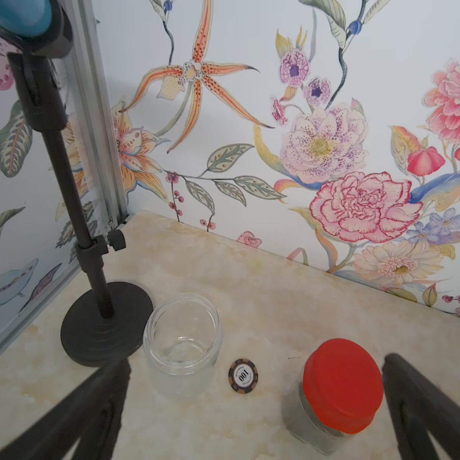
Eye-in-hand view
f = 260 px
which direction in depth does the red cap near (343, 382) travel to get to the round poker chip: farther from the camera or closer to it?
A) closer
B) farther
B
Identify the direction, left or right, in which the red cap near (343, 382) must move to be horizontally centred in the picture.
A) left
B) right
A
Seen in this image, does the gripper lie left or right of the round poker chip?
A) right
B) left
A
